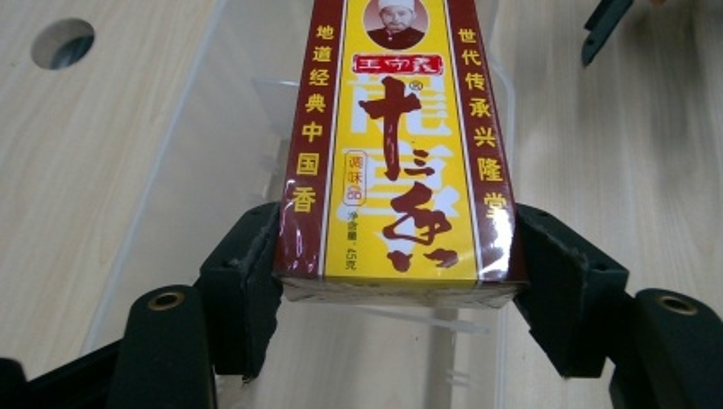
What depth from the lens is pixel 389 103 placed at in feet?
0.322

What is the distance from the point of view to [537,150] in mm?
235

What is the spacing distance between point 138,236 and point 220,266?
3.27 inches

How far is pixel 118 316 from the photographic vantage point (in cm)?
12.3

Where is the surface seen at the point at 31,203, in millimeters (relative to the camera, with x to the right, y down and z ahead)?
(-214, 0, 238)

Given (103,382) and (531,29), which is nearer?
(103,382)

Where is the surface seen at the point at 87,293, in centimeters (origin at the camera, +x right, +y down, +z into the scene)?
(-16.1, 5.4, 21.7)

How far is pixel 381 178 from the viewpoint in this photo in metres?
0.087

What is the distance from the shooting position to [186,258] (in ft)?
0.518

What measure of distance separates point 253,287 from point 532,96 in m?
0.242

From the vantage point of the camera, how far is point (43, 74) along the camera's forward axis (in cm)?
27.2

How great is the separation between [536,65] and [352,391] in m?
0.241

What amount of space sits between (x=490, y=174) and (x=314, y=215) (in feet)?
0.140

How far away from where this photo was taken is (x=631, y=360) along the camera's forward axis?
0.202 ft

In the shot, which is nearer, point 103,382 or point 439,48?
point 103,382

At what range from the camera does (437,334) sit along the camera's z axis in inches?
7.87

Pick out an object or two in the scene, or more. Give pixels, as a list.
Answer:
- clear plastic tub (205, 109)

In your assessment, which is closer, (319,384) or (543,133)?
(319,384)
